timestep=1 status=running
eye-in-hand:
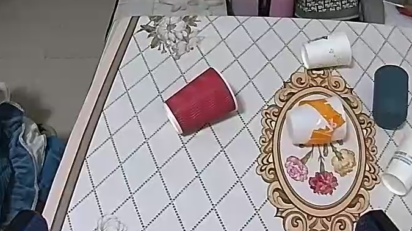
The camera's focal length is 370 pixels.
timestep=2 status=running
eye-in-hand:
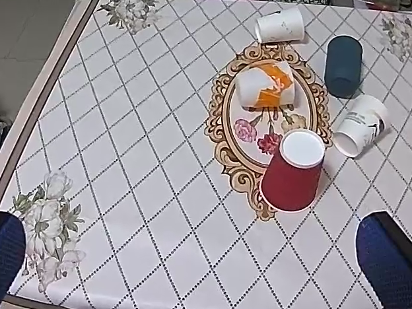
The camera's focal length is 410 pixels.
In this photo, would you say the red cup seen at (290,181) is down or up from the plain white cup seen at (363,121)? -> Down
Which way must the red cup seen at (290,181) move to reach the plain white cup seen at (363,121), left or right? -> Right
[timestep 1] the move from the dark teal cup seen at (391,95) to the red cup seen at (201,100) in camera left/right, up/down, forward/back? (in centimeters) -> 34.5 cm left / 0.9 cm down / 1.1 cm forward
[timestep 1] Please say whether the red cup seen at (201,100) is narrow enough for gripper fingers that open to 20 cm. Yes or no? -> Yes
